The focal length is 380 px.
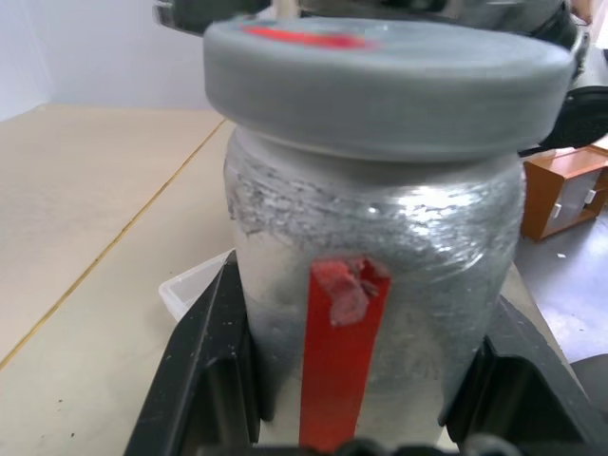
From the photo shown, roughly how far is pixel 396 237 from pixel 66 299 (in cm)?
29.6

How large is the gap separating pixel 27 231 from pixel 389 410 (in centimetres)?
40.3

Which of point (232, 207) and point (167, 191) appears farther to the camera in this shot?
point (167, 191)

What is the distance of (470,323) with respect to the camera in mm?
57

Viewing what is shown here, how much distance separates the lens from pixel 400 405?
6.1 centimetres

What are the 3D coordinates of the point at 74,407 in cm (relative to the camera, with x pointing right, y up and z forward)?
(-12.6, -9.7, 20.2)

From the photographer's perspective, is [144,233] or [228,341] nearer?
[228,341]

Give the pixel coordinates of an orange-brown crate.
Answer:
[560, 190]

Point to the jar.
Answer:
(374,275)

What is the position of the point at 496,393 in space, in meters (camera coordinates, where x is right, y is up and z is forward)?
(0.033, -0.028, 0.063)

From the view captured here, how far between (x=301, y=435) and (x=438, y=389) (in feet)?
0.084

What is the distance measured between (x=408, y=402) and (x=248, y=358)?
2.7cm

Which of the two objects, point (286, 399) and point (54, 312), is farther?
point (54, 312)

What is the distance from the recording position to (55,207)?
0.388 meters

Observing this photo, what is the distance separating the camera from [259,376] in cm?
6.7

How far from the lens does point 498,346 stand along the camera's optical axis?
61mm

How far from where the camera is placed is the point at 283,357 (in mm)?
60

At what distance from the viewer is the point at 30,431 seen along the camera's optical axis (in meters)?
0.191

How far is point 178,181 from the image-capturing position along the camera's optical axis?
0.428m
